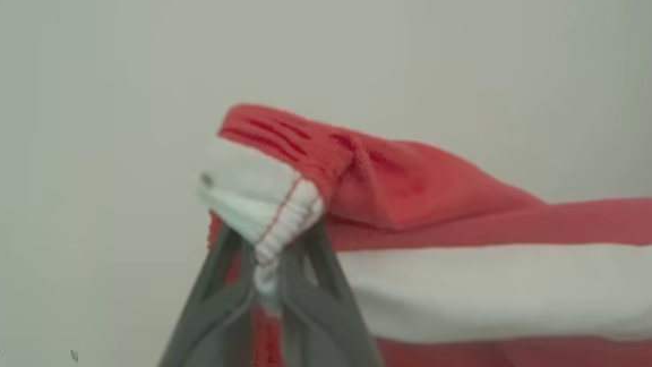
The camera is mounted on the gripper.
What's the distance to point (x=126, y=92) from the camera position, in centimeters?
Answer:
Looking through the camera, point (x=126, y=92) is about 36.7 centimeters away.
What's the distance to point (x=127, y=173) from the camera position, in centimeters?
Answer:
Looking through the camera, point (x=127, y=173) is about 33.3 centimeters away.
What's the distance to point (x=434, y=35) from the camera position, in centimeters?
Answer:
Looking through the camera, point (x=434, y=35) is about 47.0 centimeters away.
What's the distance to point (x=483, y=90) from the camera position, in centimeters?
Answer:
Looking through the camera, point (x=483, y=90) is about 50.1 centimeters away.
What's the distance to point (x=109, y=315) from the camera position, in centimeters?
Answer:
Looking through the camera, point (x=109, y=315) is about 33.5 centimeters away.
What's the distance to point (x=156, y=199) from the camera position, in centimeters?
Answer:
Looking through the camera, point (x=156, y=199) is about 34.1 centimeters away.
